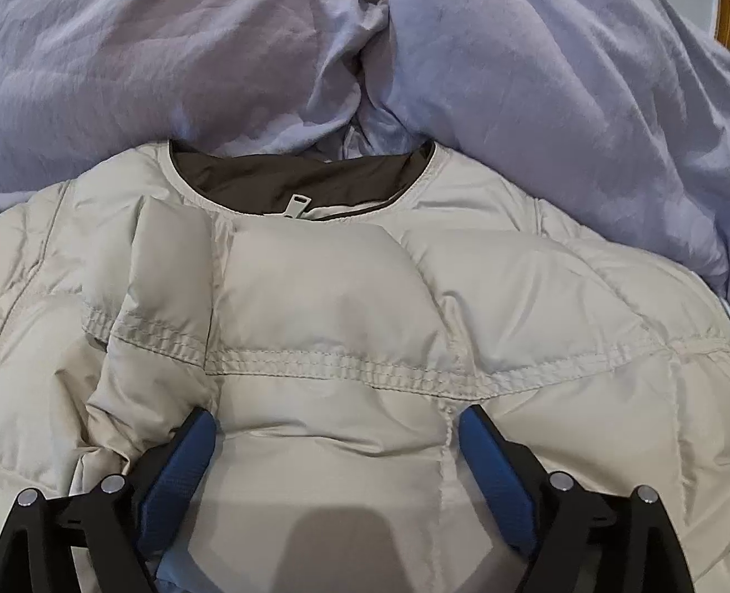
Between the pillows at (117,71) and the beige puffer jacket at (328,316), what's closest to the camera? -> the beige puffer jacket
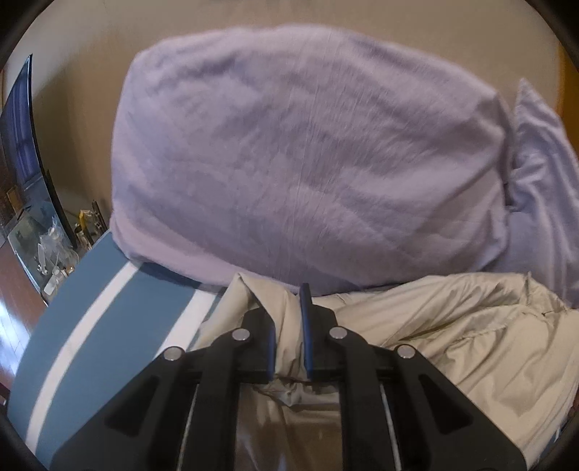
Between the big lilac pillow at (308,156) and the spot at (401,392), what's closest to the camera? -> the spot at (401,392)
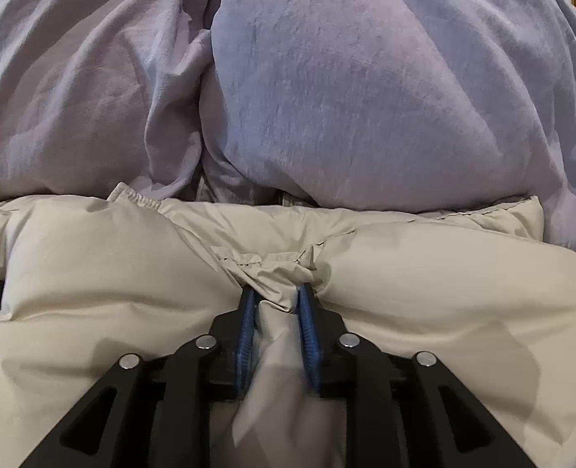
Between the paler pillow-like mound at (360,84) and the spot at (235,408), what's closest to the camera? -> the spot at (235,408)
